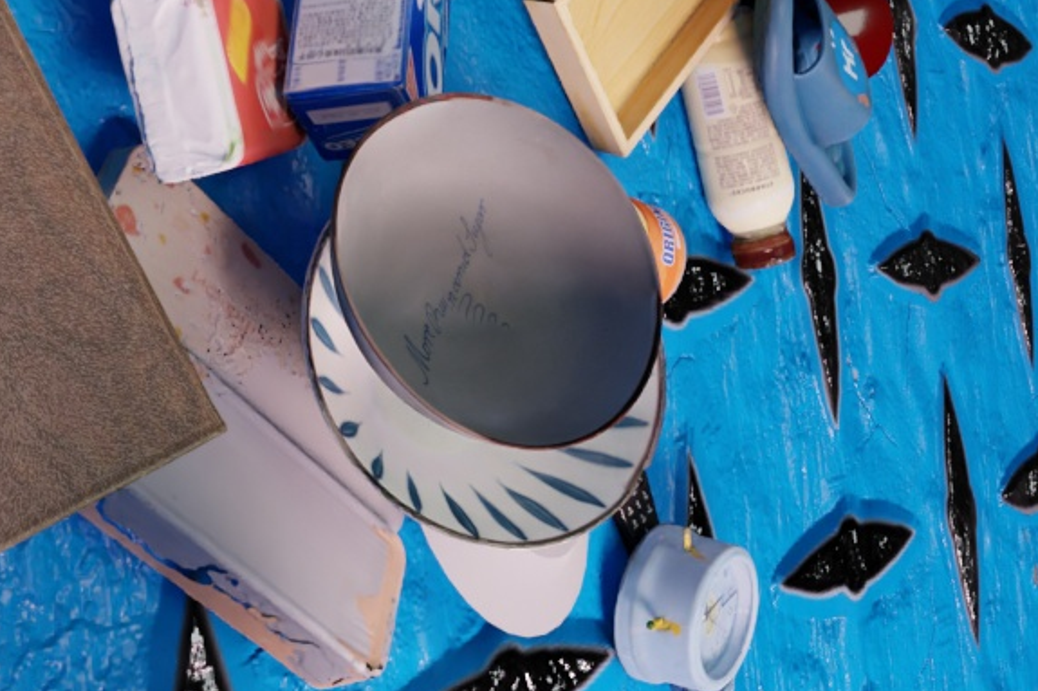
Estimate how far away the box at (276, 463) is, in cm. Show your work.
Opposite edges: (115, 155), (345, 686)
Real size ≈ 24.2 cm
Apparent size = √((345 − 115)² + (686 − 155)²) = 579 px
Focal length ≈ 1660 px
Depth = focal length × real size / apparent size = 1660 × 24.2 / 579 = 69.4 cm
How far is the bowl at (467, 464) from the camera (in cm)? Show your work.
Opposite edges: (303, 333), (649, 460)
Real size ≈ 16.2 cm
Apparent size = √((649 − 303)² + (460 − 333)²) = 369 px
Depth = focal length × real size / apparent size = 1660 × 16.2 / 369 = 72.9 cm
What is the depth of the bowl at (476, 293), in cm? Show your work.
Opposite edges: (498, 98), (498, 444)
Real size ≈ 14.1 cm
Apparent size = 444 − 98 = 346 px
Depth = focal length × real size / apparent size = 1660 × 14.1 / 346 = 67.6 cm
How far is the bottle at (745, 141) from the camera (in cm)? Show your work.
Opposite edges: (713, 36), (789, 260)
Real size ≈ 14.9 cm
Apparent size = √((789 − 713)² + (260 − 36)²) = 237 px
Depth = focal length × real size / apparent size = 1660 × 14.9 / 237 = 104.4 cm
